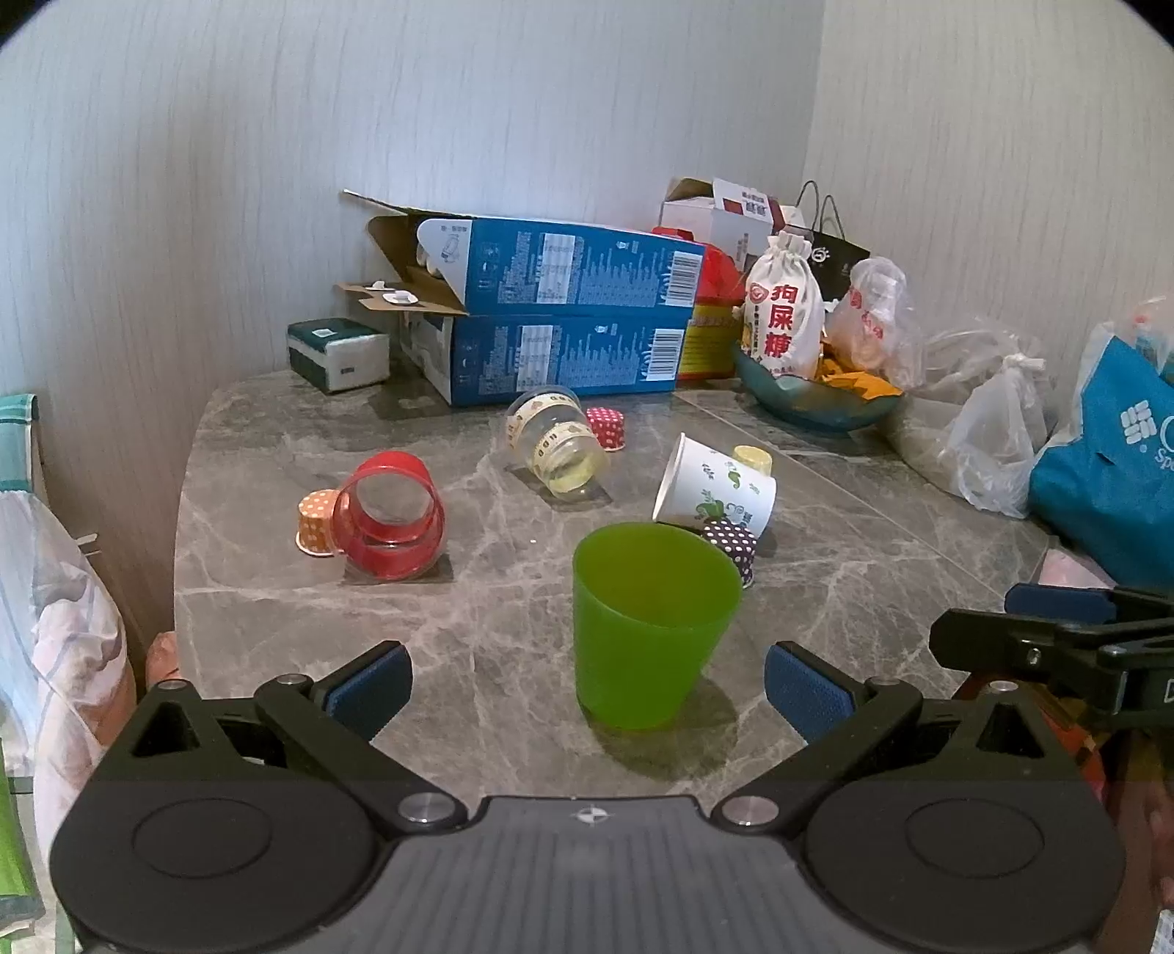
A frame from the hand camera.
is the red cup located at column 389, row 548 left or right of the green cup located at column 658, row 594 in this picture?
left
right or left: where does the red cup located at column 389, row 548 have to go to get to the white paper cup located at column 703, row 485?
right
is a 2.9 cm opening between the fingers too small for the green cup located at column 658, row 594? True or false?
true
